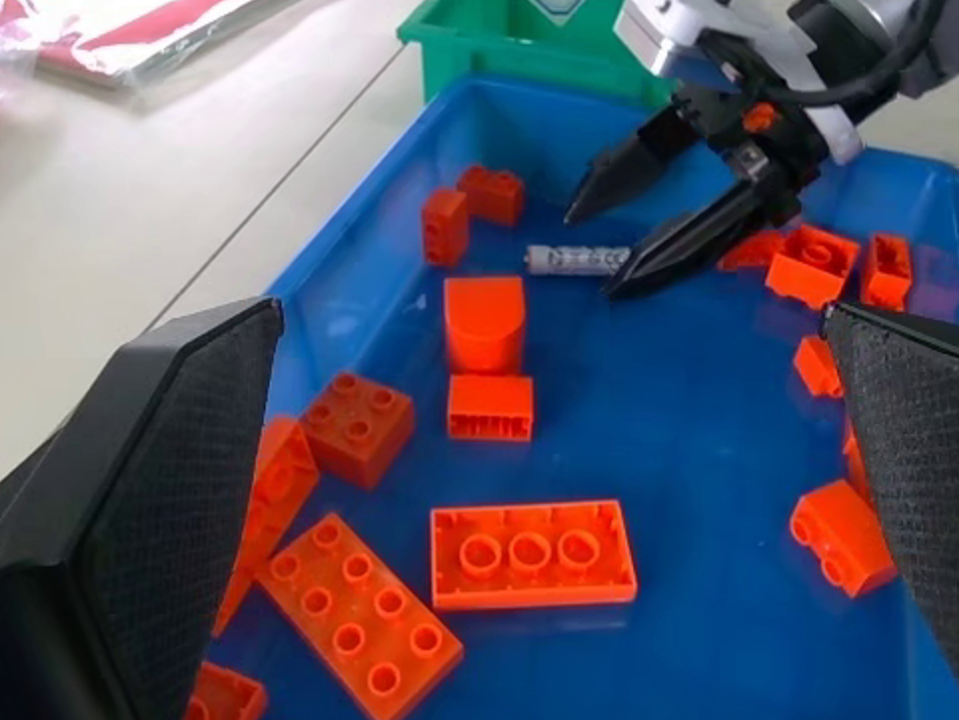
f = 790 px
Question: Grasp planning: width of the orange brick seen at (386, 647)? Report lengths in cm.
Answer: 2.9 centimeters

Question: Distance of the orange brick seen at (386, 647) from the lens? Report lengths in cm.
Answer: 21.5 centimeters

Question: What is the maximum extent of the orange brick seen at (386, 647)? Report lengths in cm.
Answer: 6.0 centimeters

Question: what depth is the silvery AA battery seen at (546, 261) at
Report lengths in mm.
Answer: 336 millimeters

